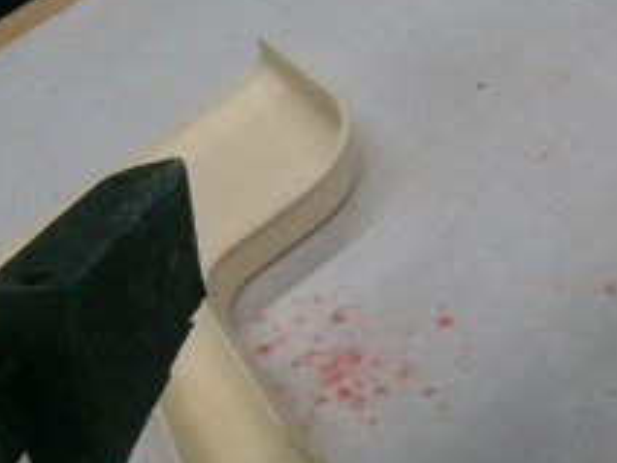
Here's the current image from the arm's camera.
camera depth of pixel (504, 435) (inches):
6
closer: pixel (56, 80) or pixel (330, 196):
pixel (330, 196)
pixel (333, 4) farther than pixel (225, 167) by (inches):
2
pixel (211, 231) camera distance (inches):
9
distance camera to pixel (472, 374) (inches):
6
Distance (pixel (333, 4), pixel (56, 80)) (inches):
6
